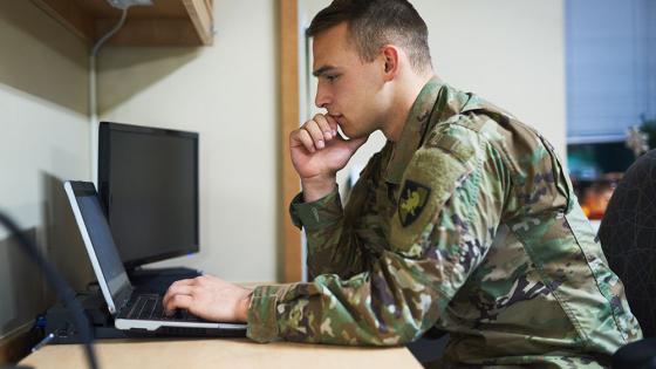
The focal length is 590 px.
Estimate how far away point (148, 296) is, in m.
1.02
